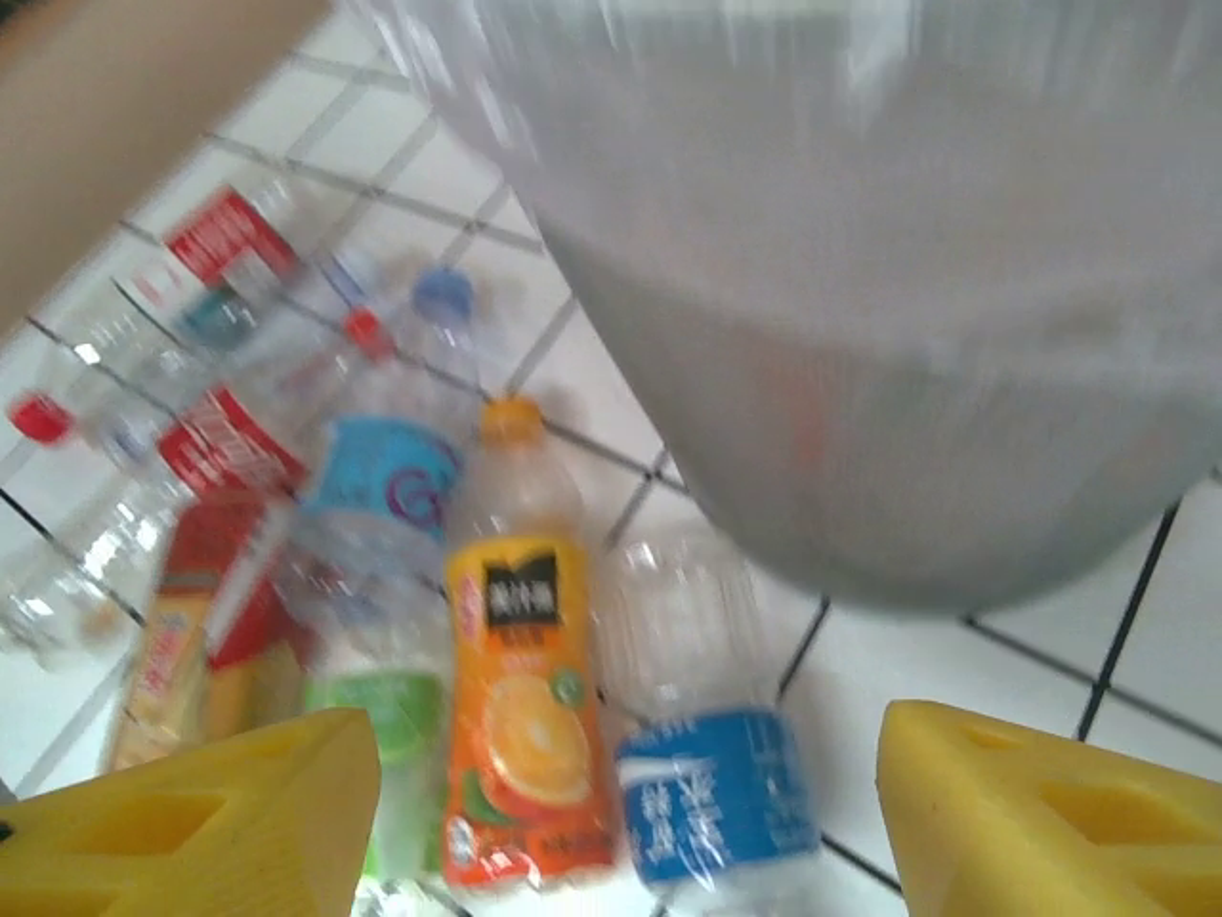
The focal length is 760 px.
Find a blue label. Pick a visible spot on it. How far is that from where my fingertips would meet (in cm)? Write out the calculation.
Where the fingertips would meet: pixel (627, 745), depth ≈ 9.3 cm
Blue label: pixel (715, 782), depth ≈ 23.7 cm
Ahead = object depth - fingertip depth = 23.7 - 9.3 = 14.4 cm
Right of the fingertips ≈ 3.1 cm
Down from the fingertips ≈ 6.5 cm
Distance = √(ahead² + right² + down²) = √(14.4² + 3.1² + 6.5²) = 16.1 cm
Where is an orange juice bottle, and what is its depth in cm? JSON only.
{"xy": [531, 801], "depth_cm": 25.3}
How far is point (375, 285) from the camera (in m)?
0.44
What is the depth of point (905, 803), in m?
0.09
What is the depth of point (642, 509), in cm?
35.9
